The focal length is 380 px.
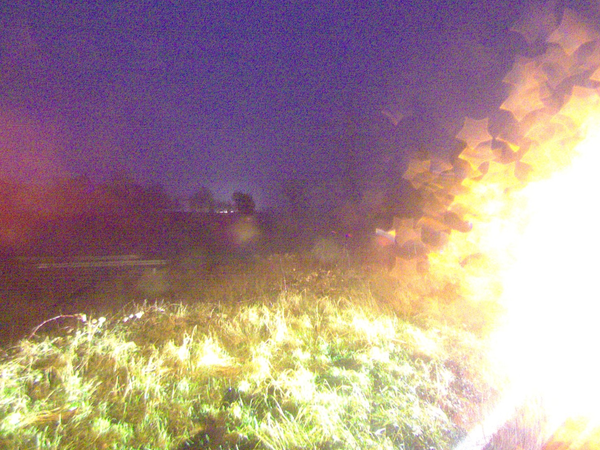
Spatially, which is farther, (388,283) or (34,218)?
(34,218)

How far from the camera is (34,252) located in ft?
128

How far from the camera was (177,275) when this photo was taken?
20024mm

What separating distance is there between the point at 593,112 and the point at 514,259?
13.2m

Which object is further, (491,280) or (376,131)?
(491,280)

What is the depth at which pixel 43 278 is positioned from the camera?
81.9ft

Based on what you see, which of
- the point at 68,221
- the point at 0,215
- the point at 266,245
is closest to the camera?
the point at 266,245

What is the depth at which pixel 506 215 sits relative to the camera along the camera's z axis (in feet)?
88.1

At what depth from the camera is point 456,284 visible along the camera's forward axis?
757 centimetres

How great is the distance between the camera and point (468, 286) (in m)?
7.30

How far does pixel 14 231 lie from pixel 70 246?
66.1ft

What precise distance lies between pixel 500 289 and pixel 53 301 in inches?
1022

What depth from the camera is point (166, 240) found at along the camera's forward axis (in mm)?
65691

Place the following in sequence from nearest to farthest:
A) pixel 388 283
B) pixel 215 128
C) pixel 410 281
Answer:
1. pixel 215 128
2. pixel 388 283
3. pixel 410 281

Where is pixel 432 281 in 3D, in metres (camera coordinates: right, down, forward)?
(2.48, 1.02, 7.39)

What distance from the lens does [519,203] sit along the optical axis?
26.6 metres

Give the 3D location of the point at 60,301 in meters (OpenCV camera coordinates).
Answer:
(-15.70, 4.80, 24.27)

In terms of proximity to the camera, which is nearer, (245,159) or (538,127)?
(245,159)

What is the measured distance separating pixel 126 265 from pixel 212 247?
24.4 m

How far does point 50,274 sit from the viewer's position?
1015 inches

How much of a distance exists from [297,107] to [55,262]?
30565 millimetres

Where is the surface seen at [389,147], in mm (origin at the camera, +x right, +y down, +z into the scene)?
(514, -429, 2241)

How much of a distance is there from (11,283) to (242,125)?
2752 cm
